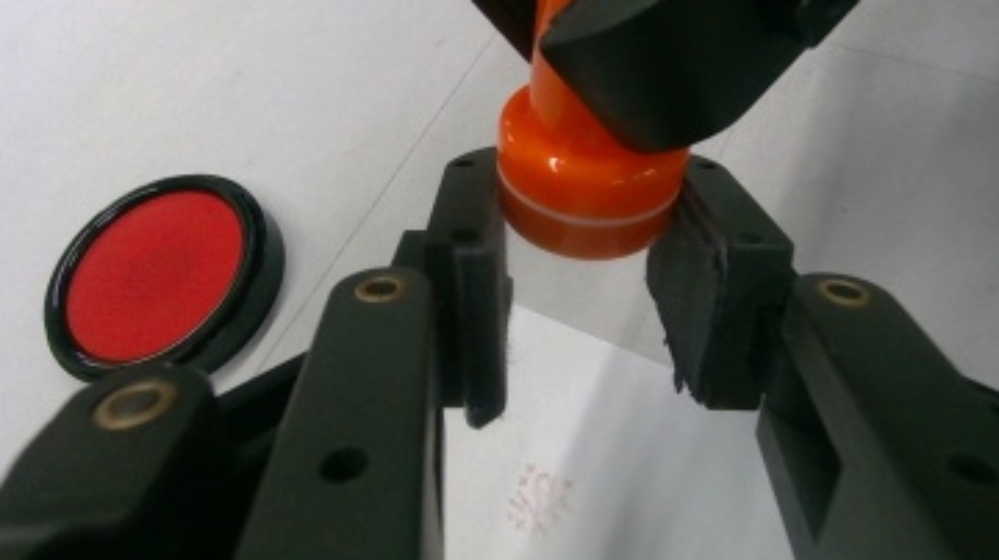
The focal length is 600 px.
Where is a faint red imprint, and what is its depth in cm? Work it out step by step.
Pixel: (539, 505)
Endpoints: (529, 531), (552, 475)
Size in pixels = √((552 - 529)² + (531 - 475)²) = 61 px
Real size ≈ 1.3 cm
Depth = focal length · real size / size in pixels = 600 · 1.3 / 61 = 12.8 cm
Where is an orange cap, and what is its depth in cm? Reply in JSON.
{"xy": [589, 192], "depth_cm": 8.3}
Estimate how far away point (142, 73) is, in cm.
23.7
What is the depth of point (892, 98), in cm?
17.6
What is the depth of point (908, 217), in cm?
15.8
